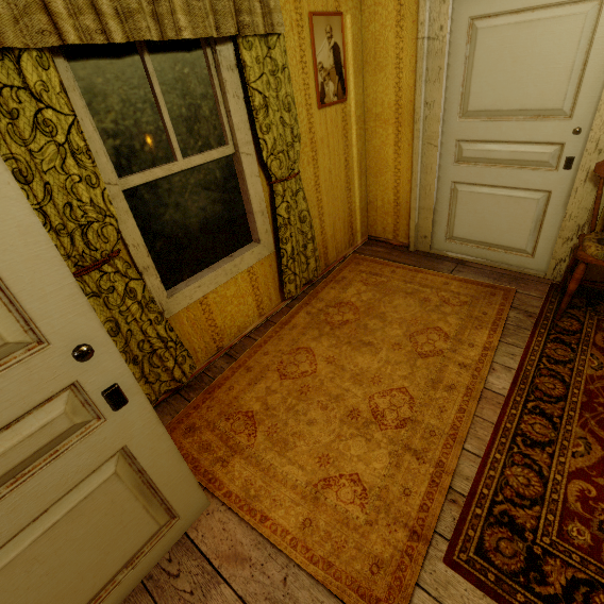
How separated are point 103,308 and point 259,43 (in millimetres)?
1832

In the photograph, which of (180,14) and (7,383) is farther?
(180,14)

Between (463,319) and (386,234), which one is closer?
(463,319)

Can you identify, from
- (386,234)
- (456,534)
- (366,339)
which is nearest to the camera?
(456,534)

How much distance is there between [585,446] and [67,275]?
8.18 ft

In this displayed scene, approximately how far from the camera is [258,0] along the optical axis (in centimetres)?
191

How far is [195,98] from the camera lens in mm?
2085

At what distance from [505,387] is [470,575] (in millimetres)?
1109

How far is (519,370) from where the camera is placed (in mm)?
2247

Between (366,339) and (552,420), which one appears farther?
(366,339)

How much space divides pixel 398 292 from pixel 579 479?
5.90 ft

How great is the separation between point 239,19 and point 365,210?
229cm

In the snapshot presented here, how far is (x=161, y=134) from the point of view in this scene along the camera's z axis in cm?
201

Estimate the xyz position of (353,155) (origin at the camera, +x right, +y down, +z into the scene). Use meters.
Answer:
(0.53, -1.48, 3.35)

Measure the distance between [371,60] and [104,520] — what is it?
3.69 m

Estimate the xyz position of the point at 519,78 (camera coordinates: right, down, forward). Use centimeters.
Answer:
(163, -168, 241)

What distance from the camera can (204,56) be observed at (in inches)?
80.4

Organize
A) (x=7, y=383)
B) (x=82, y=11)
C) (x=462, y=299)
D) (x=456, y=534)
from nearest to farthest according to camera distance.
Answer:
1. (x=7, y=383)
2. (x=82, y=11)
3. (x=456, y=534)
4. (x=462, y=299)

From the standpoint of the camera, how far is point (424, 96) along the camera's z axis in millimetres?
2831

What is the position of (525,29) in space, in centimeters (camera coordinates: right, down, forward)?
(158, -192, 224)

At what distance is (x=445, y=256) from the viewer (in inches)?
139

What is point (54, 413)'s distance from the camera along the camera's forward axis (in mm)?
1122

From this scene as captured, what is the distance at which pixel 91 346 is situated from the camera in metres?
1.14
